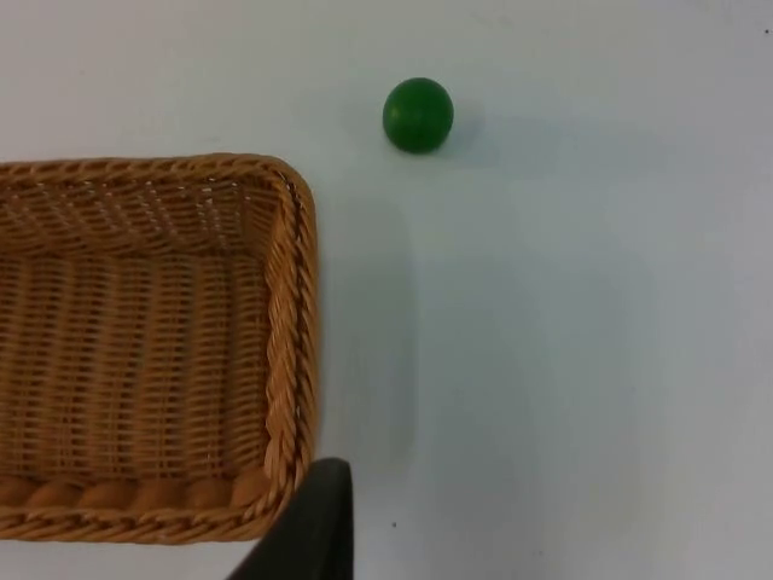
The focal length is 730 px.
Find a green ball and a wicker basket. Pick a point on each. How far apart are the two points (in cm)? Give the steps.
Green ball: at (417, 120), depth ≈ 43.2 cm
Wicker basket: at (160, 277), depth ≈ 41.8 cm
Offset across the image ≈ 17.3 cm
Depth offset = 43.2 − 41.8 = 1.4 cm
Distance = √(offset across the image² + depth offset²) = √(17.3² + 1.4²) = 17.4 cm
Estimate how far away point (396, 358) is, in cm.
41.0
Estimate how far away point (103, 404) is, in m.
0.387
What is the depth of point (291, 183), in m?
0.382
